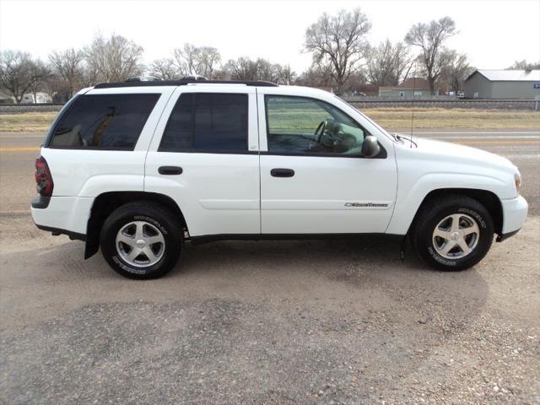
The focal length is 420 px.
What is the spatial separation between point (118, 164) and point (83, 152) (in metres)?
0.36

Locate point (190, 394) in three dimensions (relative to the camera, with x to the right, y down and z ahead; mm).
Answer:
(-473, 1139, 2508)

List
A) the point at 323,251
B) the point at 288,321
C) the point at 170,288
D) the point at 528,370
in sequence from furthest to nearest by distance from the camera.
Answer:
the point at 323,251, the point at 170,288, the point at 288,321, the point at 528,370

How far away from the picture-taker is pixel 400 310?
11.4 ft

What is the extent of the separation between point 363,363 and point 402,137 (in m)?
2.75

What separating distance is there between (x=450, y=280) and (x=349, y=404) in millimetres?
2062

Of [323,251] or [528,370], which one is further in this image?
[323,251]

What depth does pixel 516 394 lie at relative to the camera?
248 cm

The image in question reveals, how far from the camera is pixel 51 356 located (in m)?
2.90

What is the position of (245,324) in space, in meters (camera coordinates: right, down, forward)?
(-0.19, 0.94, 3.27)

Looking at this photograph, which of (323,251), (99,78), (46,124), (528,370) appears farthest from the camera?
(99,78)

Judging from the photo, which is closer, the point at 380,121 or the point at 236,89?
the point at 236,89

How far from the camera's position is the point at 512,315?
337 cm

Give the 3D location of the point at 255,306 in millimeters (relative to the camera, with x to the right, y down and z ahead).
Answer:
(-124, 874, 3545)

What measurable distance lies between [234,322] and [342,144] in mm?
1896

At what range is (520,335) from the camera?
3084 mm

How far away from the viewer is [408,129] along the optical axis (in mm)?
20250

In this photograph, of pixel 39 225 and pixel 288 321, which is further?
pixel 39 225

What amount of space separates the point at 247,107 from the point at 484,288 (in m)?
2.73

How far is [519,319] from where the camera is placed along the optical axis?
330 centimetres

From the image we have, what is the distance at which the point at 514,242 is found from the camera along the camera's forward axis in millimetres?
5047

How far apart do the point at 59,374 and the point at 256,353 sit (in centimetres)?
127

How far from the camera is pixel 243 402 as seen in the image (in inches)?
96.0
